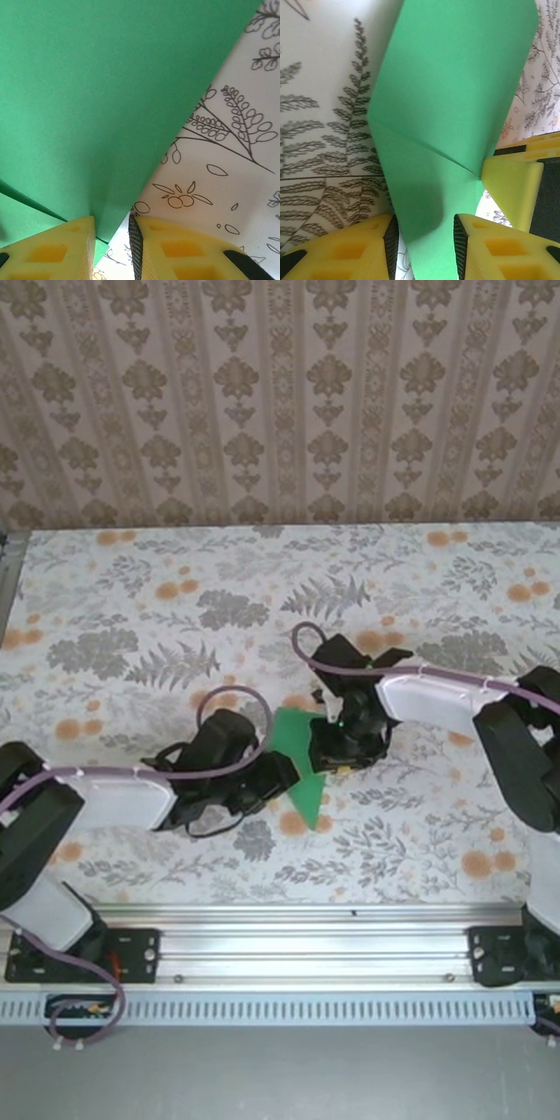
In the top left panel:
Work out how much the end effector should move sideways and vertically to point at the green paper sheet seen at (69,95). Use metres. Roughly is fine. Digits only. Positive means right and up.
-0.01, 0.05
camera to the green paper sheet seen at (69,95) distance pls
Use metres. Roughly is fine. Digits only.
0.07
